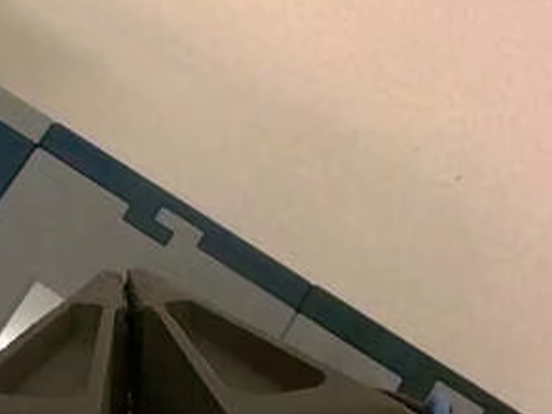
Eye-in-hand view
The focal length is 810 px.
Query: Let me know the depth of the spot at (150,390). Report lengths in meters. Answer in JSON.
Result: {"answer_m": 0.118}
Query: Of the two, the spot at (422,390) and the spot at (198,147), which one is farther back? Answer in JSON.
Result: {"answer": "spot at (198,147)"}
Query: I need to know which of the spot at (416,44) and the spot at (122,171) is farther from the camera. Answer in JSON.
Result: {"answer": "spot at (416,44)"}
